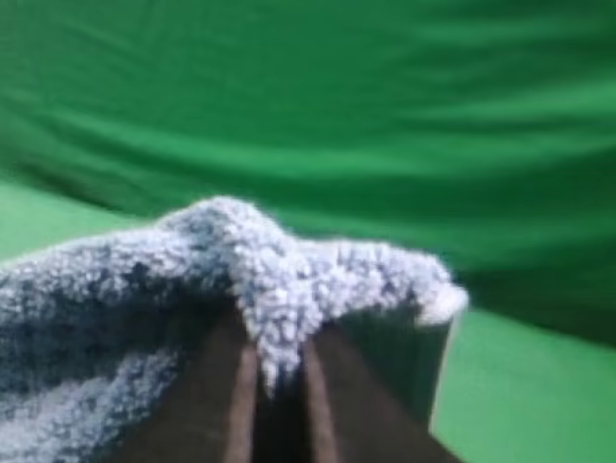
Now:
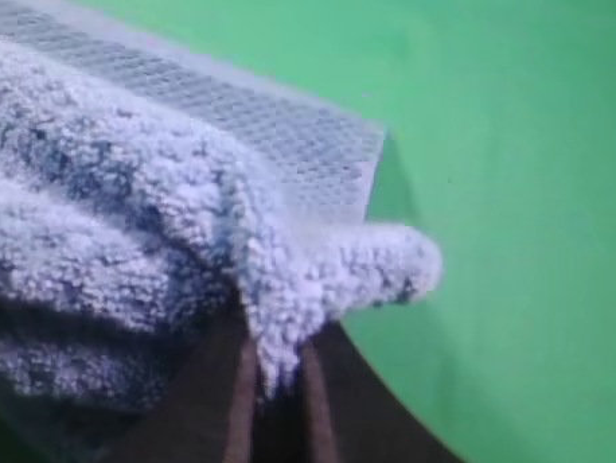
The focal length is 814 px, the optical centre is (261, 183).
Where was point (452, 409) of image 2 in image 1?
out of view
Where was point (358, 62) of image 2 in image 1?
out of view
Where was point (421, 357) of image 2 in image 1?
out of view
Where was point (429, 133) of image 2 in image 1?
out of view
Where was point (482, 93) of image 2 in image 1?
out of view
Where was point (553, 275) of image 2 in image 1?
out of view
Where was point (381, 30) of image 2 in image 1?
out of view
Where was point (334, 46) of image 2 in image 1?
out of view
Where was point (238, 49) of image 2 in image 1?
out of view
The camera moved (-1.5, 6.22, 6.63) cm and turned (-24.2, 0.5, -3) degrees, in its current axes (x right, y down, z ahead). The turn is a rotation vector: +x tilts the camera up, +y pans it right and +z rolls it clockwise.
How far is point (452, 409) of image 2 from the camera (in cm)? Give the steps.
Same point in image 1: out of view, so can't triangulate
Depth by eye ~ 43.3 cm
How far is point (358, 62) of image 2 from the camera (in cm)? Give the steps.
Same point in image 1: out of view, so can't triangulate
Depth by eye ~ 50.8 cm
